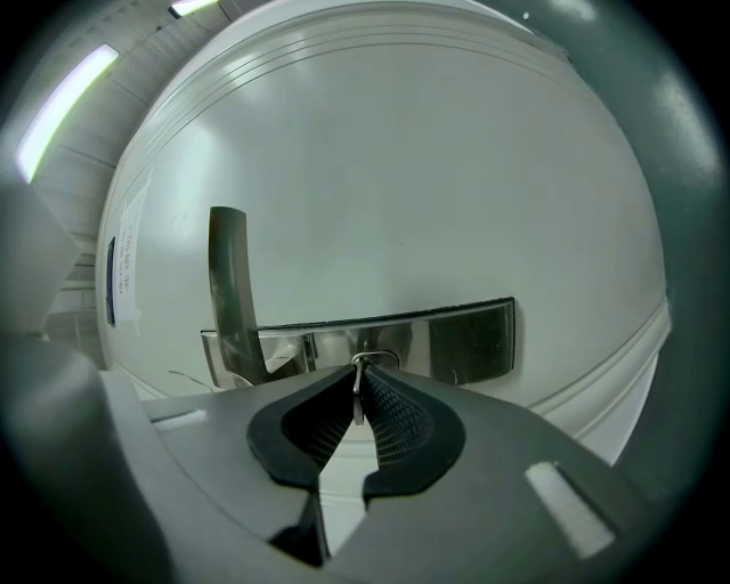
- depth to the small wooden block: No small wooden block in view
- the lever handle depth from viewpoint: 0.088 metres
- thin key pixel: x=357, y=402
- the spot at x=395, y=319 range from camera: 0.122 metres
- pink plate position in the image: No pink plate in this image
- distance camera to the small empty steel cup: Not in this picture
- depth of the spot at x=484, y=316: 0.116 metres
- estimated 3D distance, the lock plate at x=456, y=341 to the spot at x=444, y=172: 0.134 metres
